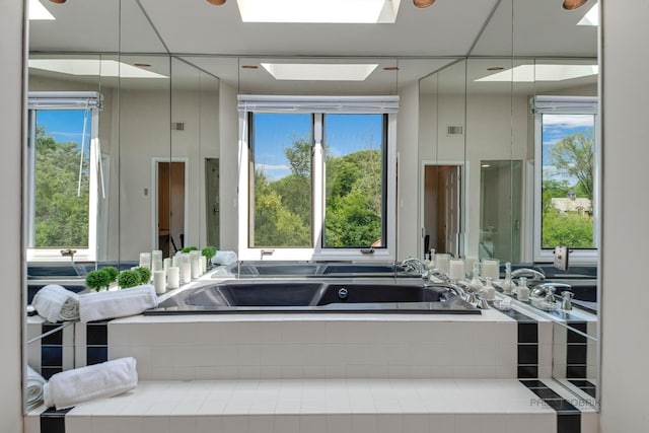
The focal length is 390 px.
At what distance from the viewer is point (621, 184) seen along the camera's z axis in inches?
56.9

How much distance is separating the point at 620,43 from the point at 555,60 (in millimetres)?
452

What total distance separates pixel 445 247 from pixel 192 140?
193 centimetres

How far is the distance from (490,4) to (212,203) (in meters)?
2.18

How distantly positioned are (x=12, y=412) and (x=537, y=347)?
7.27 feet

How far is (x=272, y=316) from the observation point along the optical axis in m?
1.93

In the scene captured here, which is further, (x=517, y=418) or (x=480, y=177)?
(x=480, y=177)

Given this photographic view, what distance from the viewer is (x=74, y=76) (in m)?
1.85

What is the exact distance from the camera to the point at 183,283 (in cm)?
266

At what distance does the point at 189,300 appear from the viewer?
95.4 inches

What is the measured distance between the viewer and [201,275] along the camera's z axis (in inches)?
112

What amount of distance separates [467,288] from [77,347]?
2095 millimetres

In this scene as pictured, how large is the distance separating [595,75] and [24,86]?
226cm

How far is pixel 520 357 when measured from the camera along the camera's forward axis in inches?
73.3

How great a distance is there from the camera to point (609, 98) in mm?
1500

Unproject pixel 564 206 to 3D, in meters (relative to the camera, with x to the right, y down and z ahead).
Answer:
(1.08, -0.05, 1.78)

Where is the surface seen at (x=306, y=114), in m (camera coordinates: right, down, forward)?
(-0.13, -0.75, 2.88)

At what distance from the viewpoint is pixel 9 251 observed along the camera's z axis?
149cm

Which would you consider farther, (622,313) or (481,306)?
(481,306)

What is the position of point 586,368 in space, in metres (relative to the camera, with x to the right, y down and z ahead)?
(1.10, 0.64, 1.66)

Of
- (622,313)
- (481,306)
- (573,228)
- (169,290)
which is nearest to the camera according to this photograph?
(622,313)

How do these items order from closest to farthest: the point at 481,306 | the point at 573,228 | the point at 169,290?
the point at 573,228 < the point at 481,306 < the point at 169,290
